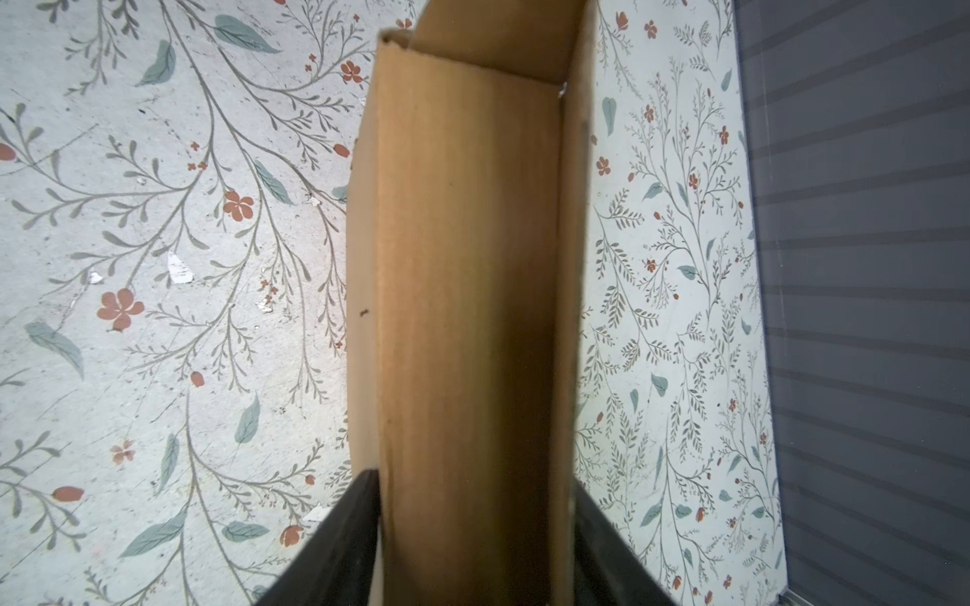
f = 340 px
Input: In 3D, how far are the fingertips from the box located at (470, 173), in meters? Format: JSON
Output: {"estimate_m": 0.079}
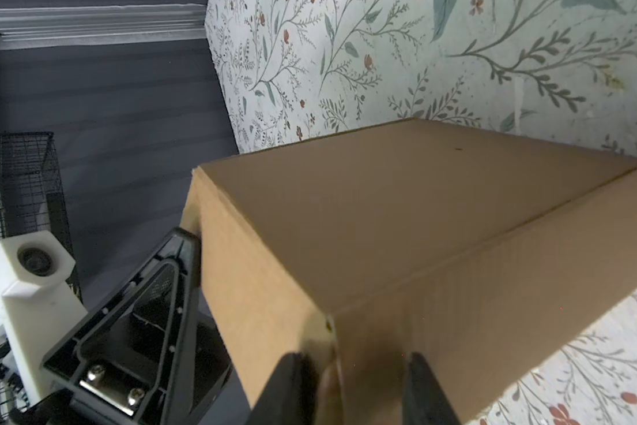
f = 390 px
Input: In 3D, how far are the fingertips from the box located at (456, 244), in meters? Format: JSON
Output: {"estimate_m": 0.040}
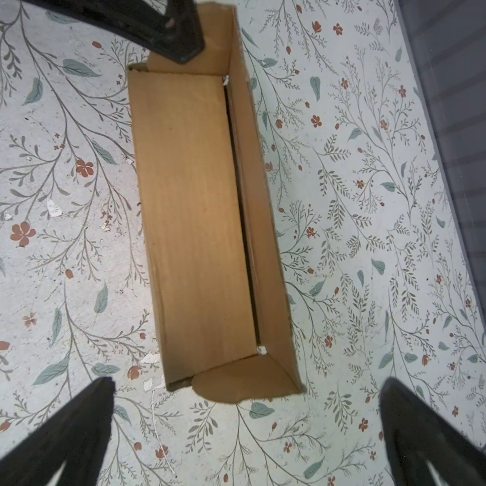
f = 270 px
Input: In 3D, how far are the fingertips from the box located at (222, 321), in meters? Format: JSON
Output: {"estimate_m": 0.056}
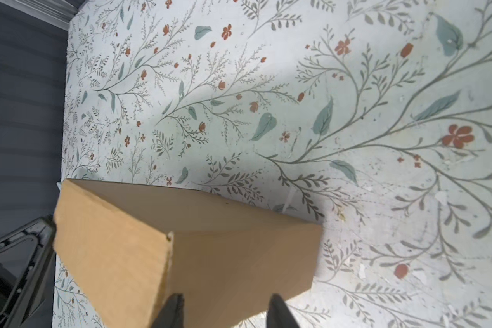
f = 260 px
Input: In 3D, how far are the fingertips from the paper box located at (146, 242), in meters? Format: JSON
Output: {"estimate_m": 0.046}
